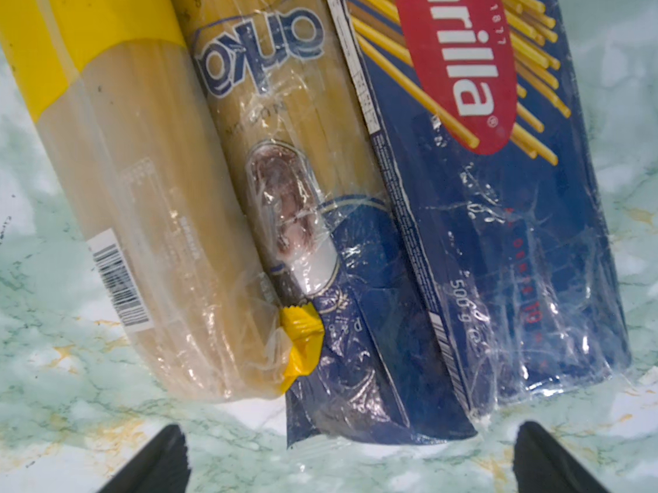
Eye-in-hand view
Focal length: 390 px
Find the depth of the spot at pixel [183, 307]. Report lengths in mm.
136
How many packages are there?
There are three packages.
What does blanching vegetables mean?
Briefly boiling, then cooling in ice water
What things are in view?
Pasta packs, a tabletop, dark gripper tips
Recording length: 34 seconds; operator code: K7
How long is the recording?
The recording is 34 seconds long.
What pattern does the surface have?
It has a pale green and white marbled pattern with yellowish veins.
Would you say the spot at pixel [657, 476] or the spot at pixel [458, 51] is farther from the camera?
spot at pixel [657, 476]
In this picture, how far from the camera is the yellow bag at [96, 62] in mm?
123
